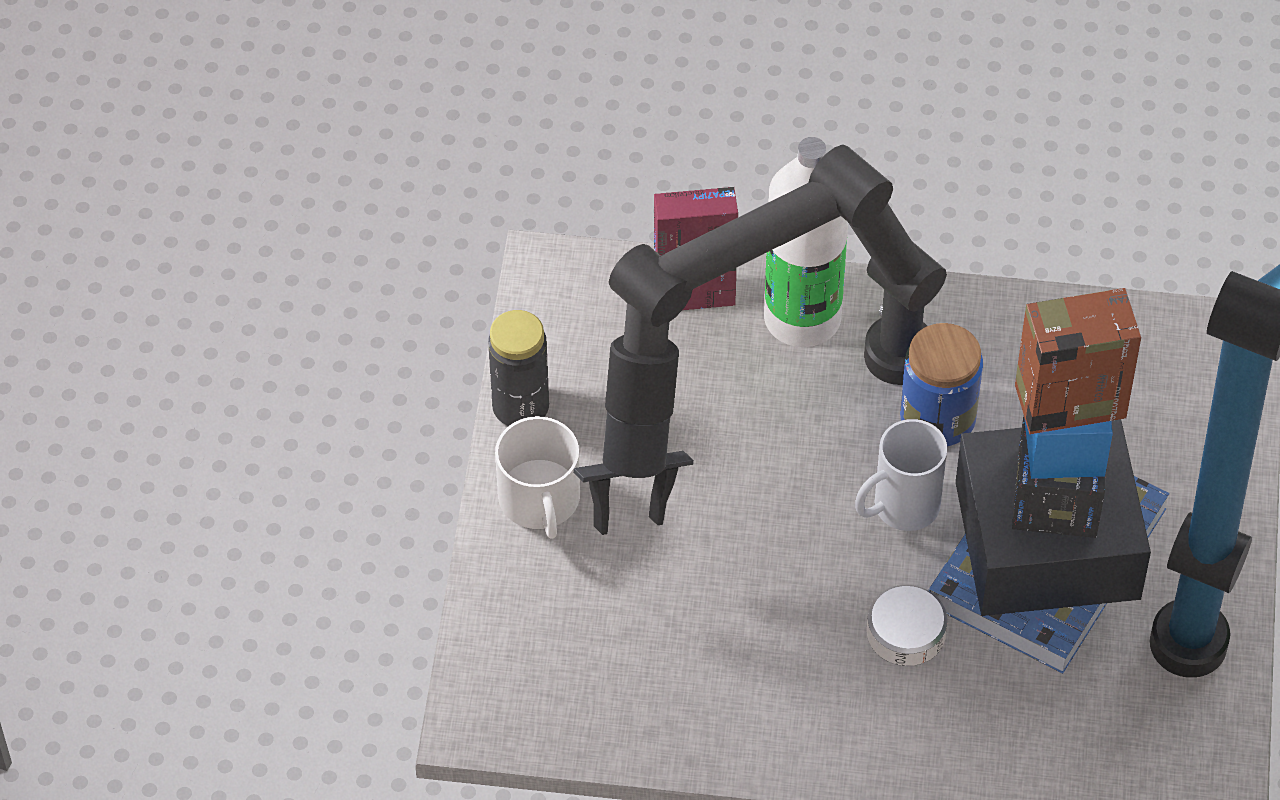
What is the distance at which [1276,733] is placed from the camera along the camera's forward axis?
5.06 meters

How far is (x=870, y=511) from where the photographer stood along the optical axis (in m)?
4.16

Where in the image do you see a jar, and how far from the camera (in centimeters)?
(518, 367), 415.7 centimeters

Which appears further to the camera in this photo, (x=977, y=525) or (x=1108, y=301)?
(x=977, y=525)

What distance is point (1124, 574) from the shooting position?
13.292 ft

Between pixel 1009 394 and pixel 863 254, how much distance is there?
1230 mm

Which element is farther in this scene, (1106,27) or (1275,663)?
(1106,27)

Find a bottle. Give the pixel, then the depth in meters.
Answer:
(805, 266), 4.194 meters

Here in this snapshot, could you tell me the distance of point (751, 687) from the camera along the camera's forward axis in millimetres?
4080

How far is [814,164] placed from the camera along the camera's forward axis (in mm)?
4089

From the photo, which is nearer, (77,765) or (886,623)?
(886,623)

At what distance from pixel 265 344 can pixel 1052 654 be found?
1688mm

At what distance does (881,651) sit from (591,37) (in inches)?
72.97

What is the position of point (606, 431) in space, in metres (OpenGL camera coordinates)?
(-0.035, -0.033, -4.024)

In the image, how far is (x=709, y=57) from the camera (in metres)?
5.70

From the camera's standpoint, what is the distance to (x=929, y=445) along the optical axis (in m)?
4.16

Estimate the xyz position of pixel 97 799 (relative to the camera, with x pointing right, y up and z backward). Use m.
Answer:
(-0.709, -0.522, -5.014)

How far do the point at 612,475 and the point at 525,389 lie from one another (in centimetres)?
21.2

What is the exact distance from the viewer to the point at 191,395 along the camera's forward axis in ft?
17.60
